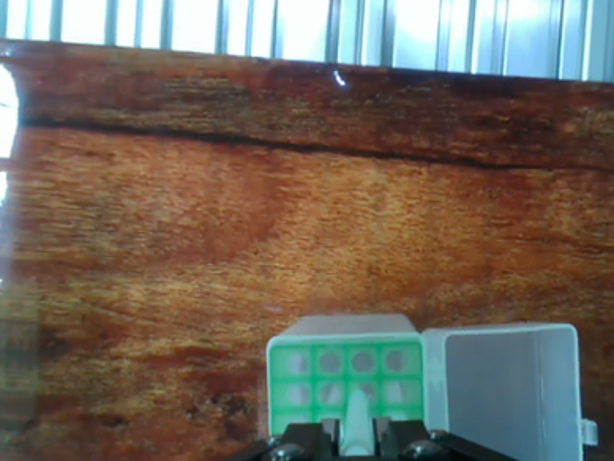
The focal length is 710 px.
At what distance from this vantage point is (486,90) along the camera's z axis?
508 millimetres

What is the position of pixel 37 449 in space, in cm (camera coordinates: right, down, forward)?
(-19.5, 15.9, 53.8)

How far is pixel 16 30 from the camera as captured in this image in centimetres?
53.9

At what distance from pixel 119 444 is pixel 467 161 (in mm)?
326

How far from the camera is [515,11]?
509 mm

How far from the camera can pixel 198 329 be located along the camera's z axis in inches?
20.76

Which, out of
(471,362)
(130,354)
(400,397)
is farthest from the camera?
(130,354)

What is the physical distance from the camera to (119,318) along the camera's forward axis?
1.747 ft

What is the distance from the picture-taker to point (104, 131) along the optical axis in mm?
533

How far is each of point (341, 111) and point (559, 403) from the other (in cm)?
25.0

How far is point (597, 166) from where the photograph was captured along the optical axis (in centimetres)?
50.1

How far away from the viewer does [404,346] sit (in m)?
0.380

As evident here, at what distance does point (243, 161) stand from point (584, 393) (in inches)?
11.78

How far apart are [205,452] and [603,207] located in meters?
0.339

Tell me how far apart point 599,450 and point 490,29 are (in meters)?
0.316

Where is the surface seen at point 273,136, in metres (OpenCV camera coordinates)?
(-0.024, -0.068, 0.522)

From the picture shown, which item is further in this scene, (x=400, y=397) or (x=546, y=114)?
(x=546, y=114)

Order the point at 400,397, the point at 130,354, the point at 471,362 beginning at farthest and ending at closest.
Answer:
1. the point at 130,354
2. the point at 471,362
3. the point at 400,397

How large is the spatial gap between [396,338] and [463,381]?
0.141 meters

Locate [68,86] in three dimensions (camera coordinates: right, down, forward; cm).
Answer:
(-17.1, -10.4, 53.5)

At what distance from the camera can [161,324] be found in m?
0.530

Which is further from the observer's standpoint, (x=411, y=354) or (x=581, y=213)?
(x=581, y=213)
